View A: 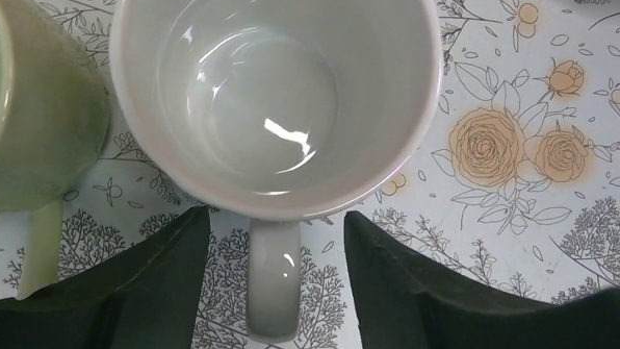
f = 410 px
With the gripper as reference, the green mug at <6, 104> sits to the left.
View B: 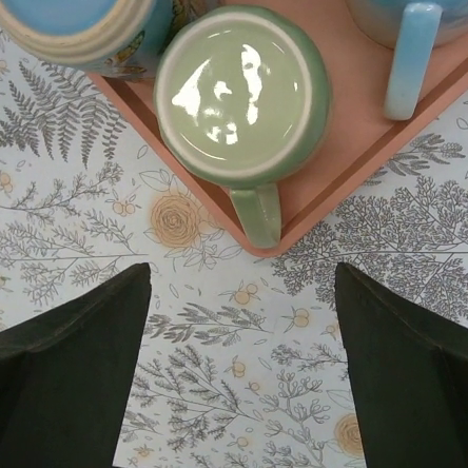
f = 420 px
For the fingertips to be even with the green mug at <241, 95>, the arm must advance 3.0 in.
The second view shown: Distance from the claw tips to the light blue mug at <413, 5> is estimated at 5.1 in.
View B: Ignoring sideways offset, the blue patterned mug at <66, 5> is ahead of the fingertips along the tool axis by 3.5 in.
